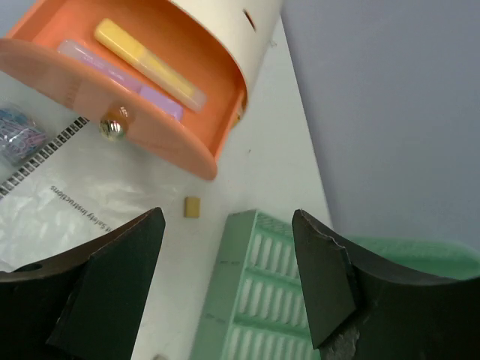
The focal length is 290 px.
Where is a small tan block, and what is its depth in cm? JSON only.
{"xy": [192, 202], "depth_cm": 46.9}
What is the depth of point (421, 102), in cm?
46.2
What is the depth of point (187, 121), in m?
0.304
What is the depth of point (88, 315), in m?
0.077
